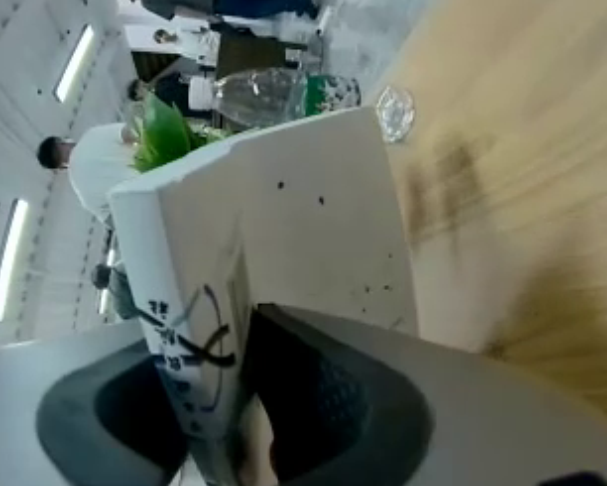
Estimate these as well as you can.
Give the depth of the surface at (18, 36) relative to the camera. The surface at (18, 36) lies at roughly 175.5 cm from the camera.
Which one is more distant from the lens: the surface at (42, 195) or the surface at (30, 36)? Depth comparison of the surface at (42, 195) and the surface at (30, 36): the farther is the surface at (42, 195).
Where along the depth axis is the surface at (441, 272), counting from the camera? The camera is separated from the surface at (441, 272) by 24.6 cm.
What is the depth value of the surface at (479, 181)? Along the camera's viewing axis, the surface at (479, 181) is 20.1 cm out.
